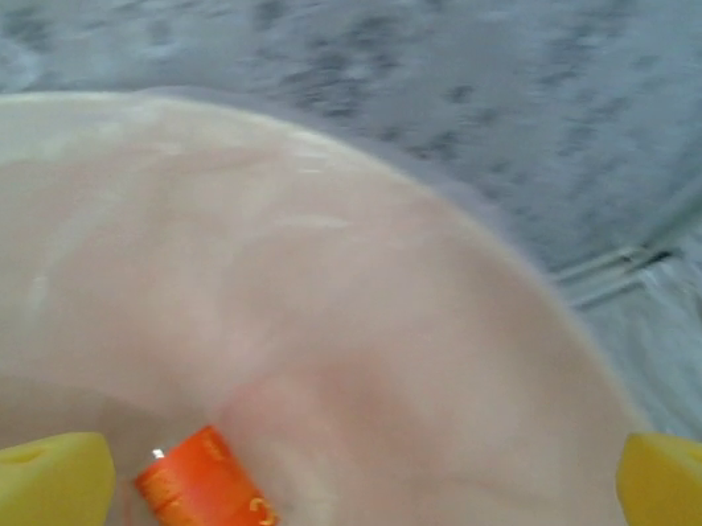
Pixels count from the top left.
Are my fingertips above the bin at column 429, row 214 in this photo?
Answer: No.
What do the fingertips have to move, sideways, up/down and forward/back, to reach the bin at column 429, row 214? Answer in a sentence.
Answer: It's 19 millimeters to the right, 22 millimeters up and 71 millimeters forward.
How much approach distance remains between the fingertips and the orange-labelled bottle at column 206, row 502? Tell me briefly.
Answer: Around 145 millimeters forward.
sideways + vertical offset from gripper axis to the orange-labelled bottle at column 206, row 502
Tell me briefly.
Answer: Approximately 91 millimeters to the left and 184 millimeters down.
